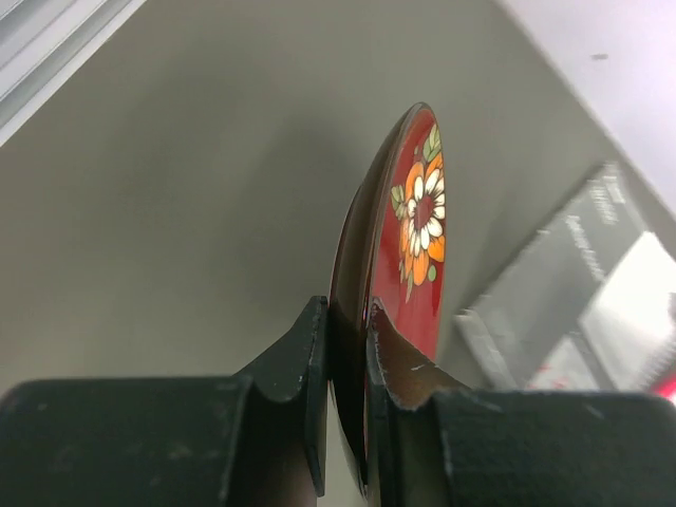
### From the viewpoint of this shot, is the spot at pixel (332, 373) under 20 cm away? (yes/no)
Yes

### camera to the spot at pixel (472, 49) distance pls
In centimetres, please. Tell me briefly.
Approximately 34.8 cm.

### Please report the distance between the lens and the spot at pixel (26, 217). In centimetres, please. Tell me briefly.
Roughly 19.4 cm from the viewpoint.

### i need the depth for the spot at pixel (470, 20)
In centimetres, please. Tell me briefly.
35.0 cm or so.

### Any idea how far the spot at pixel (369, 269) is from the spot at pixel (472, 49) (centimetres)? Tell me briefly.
Close to 32.0 cm.

